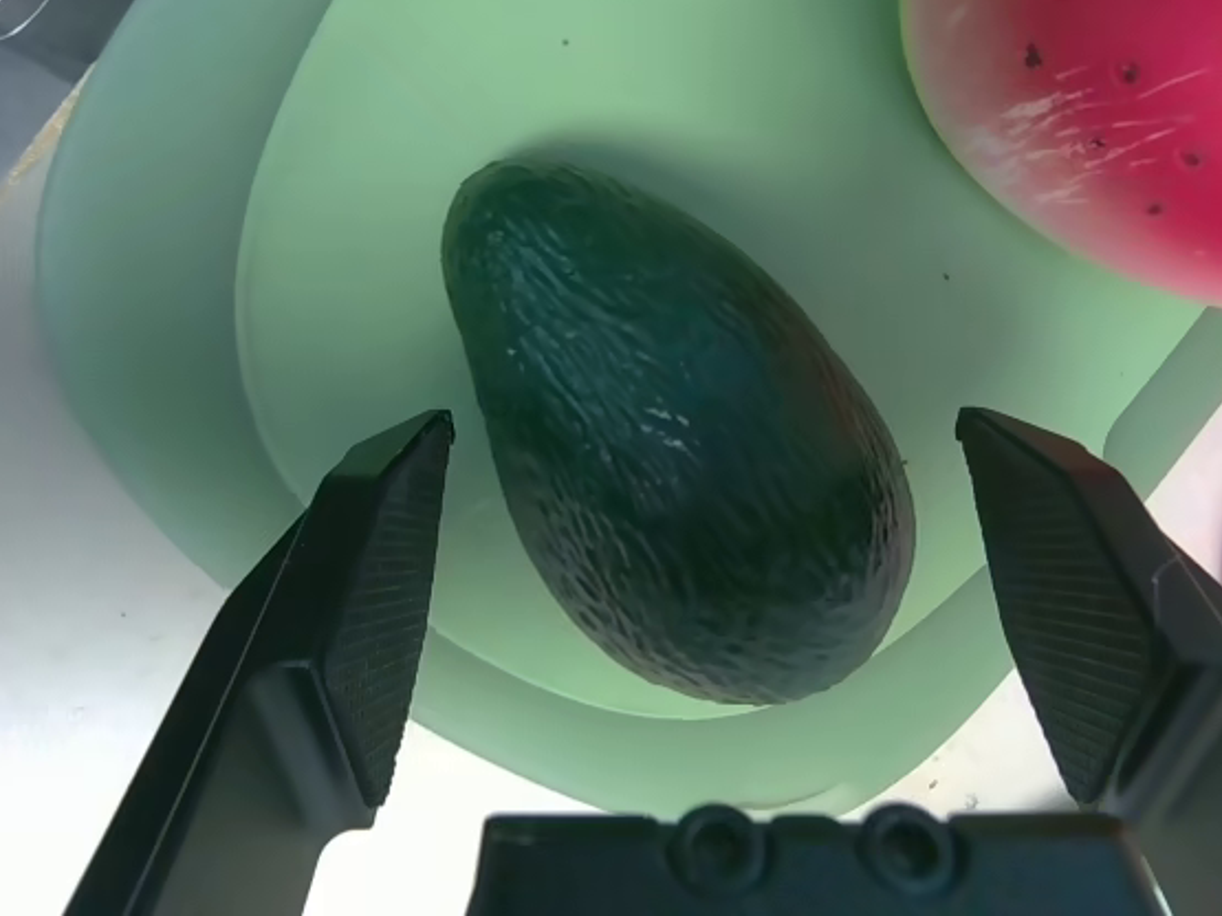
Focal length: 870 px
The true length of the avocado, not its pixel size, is 9.4 cm.
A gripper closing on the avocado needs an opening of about 5.2 cm.
